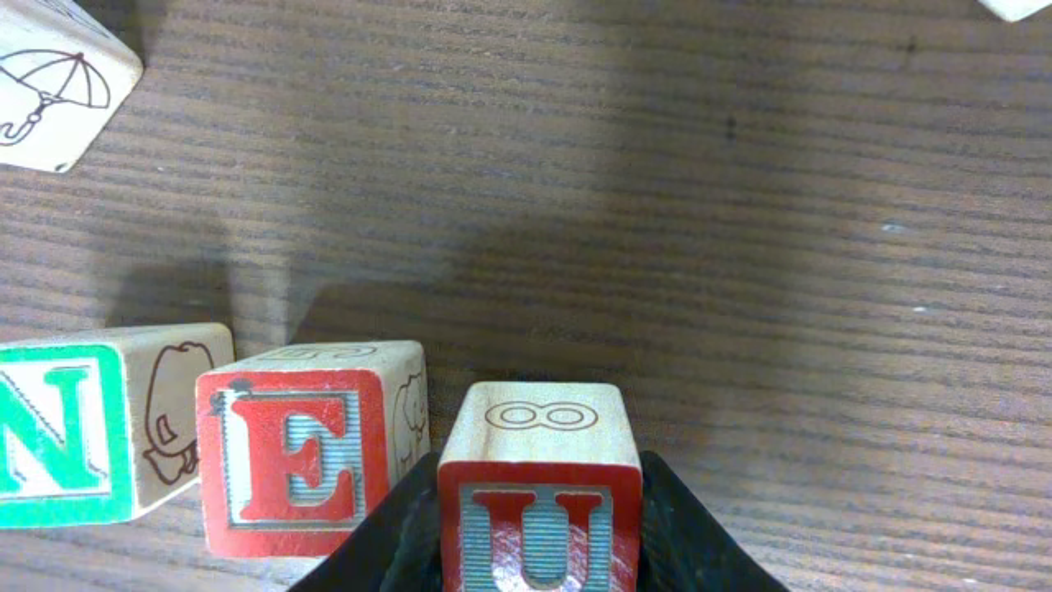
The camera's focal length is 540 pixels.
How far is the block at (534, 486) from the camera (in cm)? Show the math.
Actual size ≈ 2.8 cm
Edges: (439, 486), (641, 486)
Size in the image = 641 - 439 = 202 px
Depth = focal length × actual size / size in the image = 540 × 2.8 / 202 = 7.5 cm
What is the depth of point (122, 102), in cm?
11.1
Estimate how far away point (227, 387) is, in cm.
8.3
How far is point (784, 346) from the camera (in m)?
0.109
